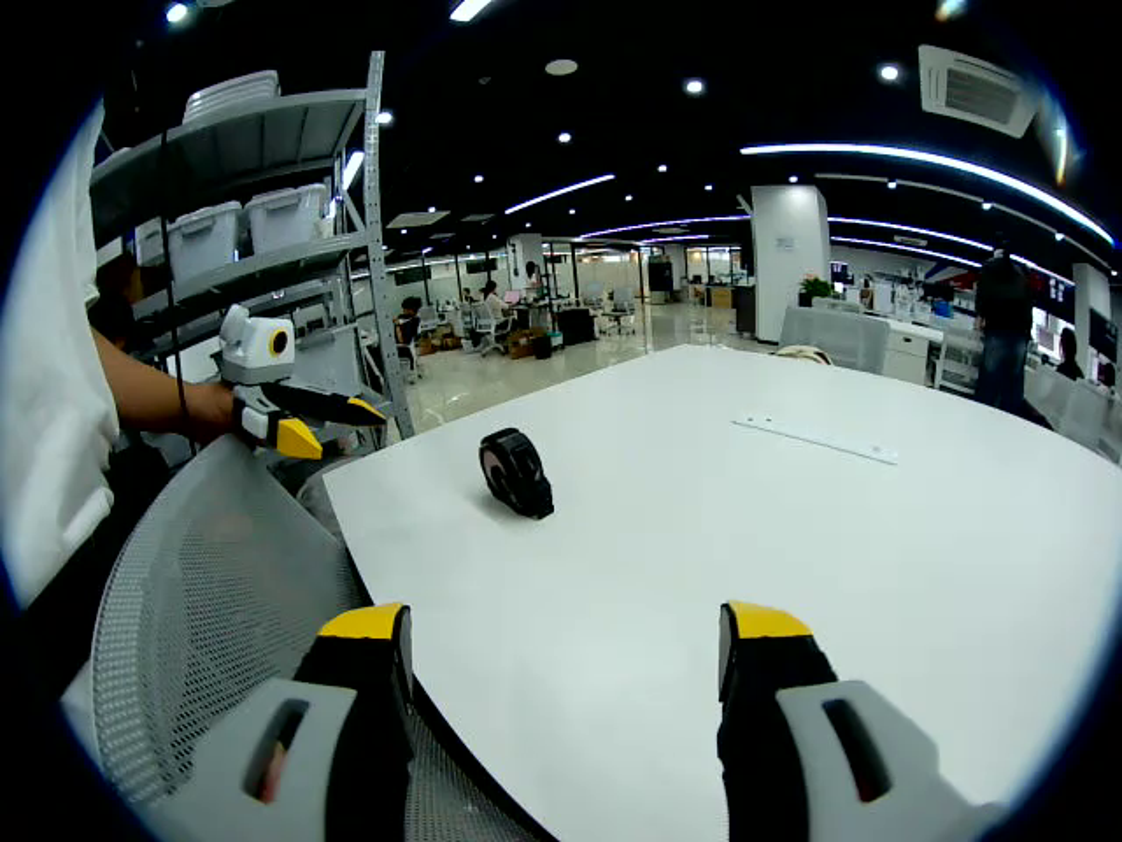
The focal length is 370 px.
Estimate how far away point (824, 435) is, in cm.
49.1
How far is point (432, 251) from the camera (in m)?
5.315
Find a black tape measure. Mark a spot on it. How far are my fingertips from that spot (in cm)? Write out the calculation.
Where the fingertips would meet: at (578, 602), depth ≈ 12.5 cm
Black tape measure: at (509, 456), depth ≈ 39.0 cm
Ahead = object depth − fingertip depth = 39.0 − 12.5 = 26.5 cm
Right of the fingertips ≈ -6.6 cm
Down from the fingertips ≈ -3.7 cm
Total distance = √(ahead² + right² + down²) = √(26.5² + (-6.6)² + (-3.7)²) = 27.6 cm
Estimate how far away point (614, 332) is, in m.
5.486
